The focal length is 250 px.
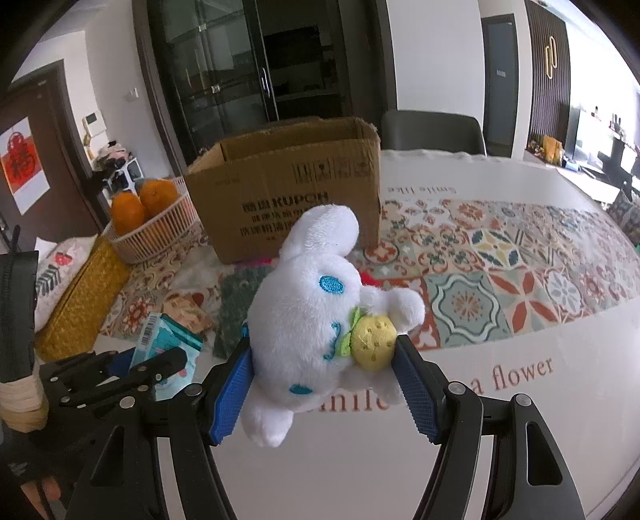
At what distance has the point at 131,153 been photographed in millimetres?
1290

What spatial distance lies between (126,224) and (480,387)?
21.98 inches

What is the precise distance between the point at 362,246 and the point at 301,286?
23.8cm

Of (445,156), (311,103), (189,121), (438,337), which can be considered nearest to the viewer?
(438,337)

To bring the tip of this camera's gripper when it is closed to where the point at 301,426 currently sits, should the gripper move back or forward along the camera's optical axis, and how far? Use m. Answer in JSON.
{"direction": "forward", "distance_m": 0.056}

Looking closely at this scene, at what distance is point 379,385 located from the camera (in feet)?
0.353

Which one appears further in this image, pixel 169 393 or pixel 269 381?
pixel 169 393

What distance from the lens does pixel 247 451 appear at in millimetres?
171

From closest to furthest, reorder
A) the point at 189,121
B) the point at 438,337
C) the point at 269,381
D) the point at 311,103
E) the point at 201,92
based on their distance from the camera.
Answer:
the point at 269,381, the point at 438,337, the point at 201,92, the point at 189,121, the point at 311,103

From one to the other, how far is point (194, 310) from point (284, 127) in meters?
0.296

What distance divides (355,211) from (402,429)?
23.7 cm

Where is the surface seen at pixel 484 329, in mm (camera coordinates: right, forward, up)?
(173, 220, -58)

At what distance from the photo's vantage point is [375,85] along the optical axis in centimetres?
121.0

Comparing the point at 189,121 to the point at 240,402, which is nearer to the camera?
the point at 240,402

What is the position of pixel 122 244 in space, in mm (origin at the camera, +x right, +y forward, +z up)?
(-378, 347, 58)

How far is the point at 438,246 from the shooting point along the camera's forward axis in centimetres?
32.0

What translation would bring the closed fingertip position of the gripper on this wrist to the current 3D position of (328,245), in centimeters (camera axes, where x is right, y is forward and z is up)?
(0.2, 0.1, 5.3)

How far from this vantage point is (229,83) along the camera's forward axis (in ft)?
3.676

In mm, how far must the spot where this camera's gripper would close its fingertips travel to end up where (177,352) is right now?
112

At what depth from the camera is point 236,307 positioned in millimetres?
234

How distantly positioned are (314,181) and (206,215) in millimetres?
144

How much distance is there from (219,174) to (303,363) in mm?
238

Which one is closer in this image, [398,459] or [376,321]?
[376,321]

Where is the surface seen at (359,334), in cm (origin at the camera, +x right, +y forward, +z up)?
(1.5, 10.3, -2.5)

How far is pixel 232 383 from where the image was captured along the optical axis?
0.081 meters

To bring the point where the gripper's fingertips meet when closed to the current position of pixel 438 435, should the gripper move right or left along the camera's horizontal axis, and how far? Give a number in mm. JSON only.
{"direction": "right", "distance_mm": 34}

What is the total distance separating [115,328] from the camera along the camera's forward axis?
28.7 cm
